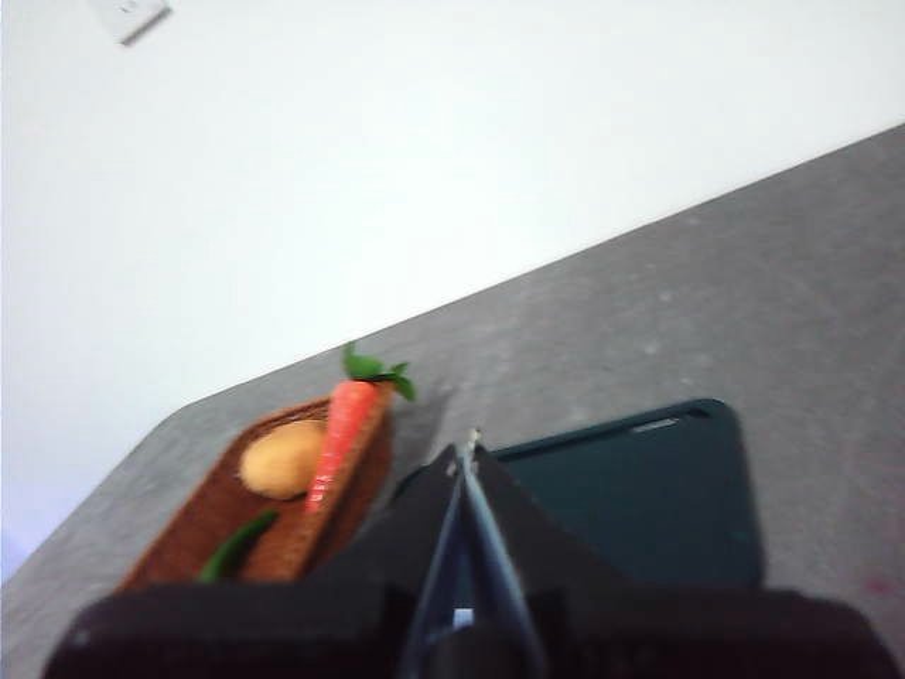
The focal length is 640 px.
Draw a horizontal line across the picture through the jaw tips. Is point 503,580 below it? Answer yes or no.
Yes.
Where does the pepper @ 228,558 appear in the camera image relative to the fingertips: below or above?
Below.
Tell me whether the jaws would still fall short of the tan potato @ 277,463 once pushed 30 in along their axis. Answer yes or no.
No.
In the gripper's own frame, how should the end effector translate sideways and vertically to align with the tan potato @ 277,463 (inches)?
left: 6.2, down: 8.9
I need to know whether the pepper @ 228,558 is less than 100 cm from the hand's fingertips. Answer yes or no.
Yes.
